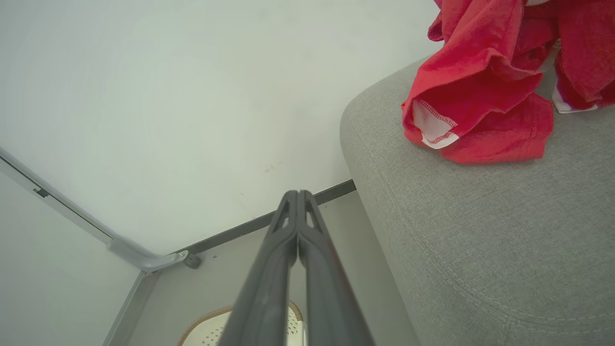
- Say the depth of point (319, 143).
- 68.1 cm
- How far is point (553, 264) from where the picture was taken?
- 16.0 cm
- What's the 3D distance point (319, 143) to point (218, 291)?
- 56.6 cm
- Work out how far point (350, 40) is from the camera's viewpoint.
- 51.9 cm
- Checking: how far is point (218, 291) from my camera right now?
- 75.4 cm
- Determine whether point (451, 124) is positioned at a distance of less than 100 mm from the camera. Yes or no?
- no
